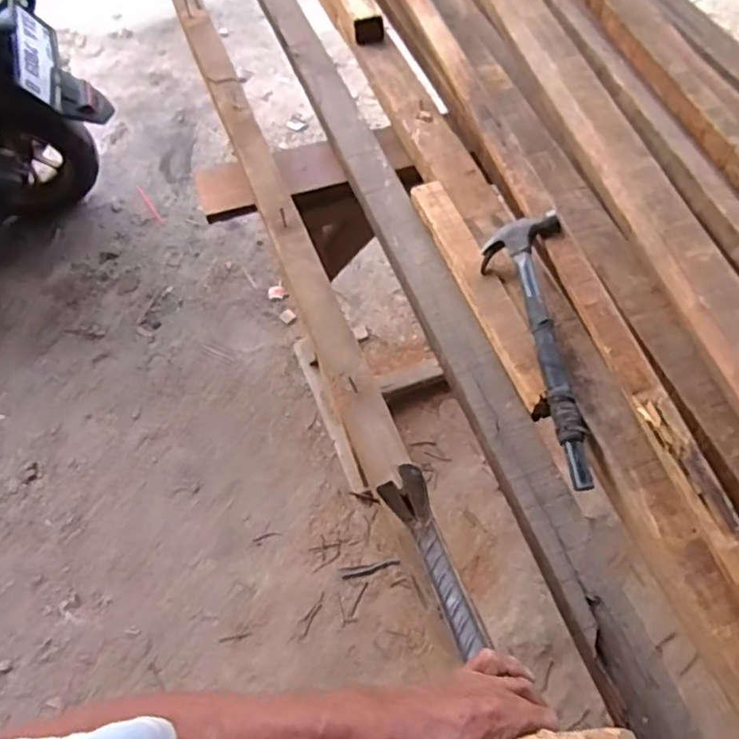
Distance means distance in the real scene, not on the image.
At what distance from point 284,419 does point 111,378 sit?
0.509m

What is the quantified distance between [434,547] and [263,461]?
1.025m

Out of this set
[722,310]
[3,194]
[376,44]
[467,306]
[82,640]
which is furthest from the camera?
[3,194]

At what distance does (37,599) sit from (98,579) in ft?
0.464

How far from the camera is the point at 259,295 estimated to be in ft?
6.027

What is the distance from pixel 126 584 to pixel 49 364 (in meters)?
0.697

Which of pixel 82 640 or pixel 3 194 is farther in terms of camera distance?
pixel 3 194

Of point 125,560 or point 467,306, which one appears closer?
point 467,306

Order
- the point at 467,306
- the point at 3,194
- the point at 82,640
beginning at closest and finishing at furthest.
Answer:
the point at 467,306 < the point at 82,640 < the point at 3,194

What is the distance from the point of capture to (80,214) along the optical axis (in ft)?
6.551

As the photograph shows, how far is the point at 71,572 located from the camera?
4.720ft

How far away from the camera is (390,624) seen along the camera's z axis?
1341 millimetres

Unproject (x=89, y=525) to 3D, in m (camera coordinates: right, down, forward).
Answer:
(-0.680, 0.379, 1.490)

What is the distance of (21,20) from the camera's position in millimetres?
1527

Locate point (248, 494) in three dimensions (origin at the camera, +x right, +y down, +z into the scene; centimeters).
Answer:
(-29.9, 30.9, 152.0)

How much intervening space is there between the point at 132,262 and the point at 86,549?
889 mm

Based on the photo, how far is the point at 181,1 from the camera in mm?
1111

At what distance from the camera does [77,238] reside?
6.441 feet

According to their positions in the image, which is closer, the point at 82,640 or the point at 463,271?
the point at 463,271

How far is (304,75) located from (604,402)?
760 mm

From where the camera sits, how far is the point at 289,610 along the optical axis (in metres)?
1.359

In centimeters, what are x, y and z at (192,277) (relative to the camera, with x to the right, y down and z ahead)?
(-53.8, -28.0, 187.0)

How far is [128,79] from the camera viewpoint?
2.369 meters
